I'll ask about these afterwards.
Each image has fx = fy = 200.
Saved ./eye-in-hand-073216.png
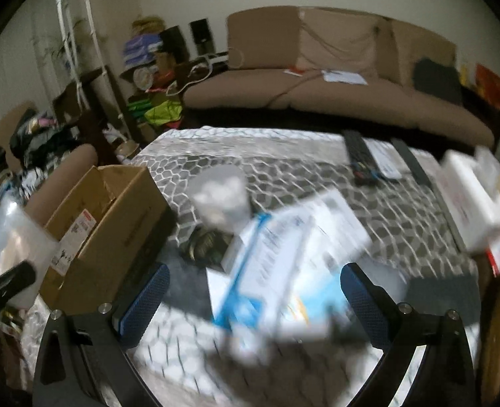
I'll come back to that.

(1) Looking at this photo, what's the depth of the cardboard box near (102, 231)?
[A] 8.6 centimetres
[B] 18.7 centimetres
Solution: B
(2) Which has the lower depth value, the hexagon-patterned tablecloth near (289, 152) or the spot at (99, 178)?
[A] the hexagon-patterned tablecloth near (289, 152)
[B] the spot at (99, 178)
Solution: B
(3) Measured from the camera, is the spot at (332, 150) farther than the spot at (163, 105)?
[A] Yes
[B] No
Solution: B
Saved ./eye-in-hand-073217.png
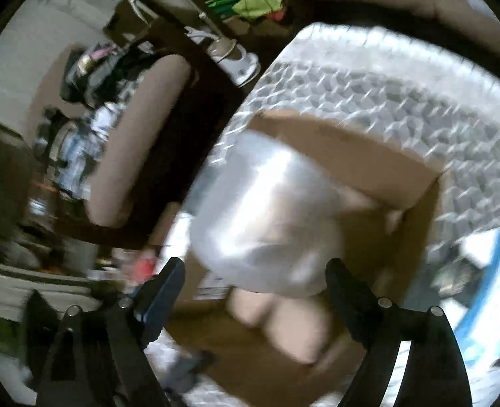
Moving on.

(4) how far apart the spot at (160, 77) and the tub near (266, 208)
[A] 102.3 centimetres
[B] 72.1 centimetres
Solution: B
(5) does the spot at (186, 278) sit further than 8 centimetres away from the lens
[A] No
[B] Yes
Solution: B
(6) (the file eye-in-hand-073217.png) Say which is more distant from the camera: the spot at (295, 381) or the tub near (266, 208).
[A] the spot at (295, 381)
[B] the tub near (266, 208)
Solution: A
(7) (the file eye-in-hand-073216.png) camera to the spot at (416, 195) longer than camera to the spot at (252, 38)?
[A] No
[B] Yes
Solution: A
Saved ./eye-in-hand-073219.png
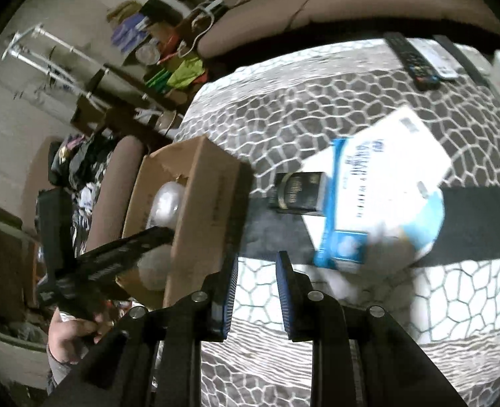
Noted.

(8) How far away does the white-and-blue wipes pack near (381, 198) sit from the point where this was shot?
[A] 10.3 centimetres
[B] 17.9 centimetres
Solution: B
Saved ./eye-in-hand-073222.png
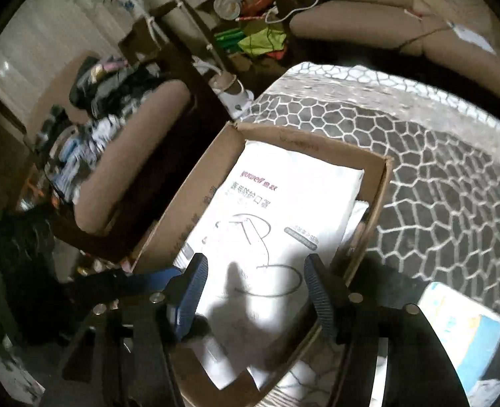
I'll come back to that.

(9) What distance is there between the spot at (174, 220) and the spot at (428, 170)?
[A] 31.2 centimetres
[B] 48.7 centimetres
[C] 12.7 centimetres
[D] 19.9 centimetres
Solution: A
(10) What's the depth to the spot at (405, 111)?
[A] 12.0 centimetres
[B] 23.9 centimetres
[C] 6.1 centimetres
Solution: B
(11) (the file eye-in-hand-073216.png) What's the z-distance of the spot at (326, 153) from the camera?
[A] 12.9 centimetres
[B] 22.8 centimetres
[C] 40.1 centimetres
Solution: C
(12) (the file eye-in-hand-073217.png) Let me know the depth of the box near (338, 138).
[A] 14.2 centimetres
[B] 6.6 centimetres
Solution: A
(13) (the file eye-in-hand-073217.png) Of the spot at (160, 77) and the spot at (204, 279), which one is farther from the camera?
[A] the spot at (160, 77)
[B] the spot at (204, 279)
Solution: A
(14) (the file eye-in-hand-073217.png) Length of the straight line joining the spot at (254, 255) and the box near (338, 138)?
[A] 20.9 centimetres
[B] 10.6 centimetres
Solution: B
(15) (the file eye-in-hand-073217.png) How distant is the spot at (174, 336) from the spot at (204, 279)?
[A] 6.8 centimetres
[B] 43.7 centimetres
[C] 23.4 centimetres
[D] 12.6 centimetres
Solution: A
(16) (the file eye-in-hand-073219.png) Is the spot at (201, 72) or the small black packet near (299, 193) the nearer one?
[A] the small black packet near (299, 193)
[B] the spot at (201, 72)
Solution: A
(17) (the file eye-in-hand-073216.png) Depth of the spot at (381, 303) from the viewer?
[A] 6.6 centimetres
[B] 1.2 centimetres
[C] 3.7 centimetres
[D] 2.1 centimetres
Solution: A
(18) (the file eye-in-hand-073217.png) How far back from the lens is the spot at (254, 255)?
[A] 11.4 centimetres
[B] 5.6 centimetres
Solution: A
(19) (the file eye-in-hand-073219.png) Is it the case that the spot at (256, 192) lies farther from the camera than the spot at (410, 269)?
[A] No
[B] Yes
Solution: B
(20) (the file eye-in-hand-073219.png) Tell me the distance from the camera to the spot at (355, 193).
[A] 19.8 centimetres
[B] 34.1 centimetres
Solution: A
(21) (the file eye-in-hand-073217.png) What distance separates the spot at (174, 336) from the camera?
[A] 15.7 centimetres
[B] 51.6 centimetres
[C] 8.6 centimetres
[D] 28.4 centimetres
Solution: A
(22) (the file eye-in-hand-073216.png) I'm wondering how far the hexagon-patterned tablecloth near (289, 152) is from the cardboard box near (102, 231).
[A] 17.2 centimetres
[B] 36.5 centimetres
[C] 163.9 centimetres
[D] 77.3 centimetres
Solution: B
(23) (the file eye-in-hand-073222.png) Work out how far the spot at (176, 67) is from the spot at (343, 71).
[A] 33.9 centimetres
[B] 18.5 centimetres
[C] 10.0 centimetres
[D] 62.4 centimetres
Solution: D
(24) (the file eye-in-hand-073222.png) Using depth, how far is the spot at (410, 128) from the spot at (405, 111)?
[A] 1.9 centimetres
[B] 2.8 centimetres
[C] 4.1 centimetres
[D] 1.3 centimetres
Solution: C
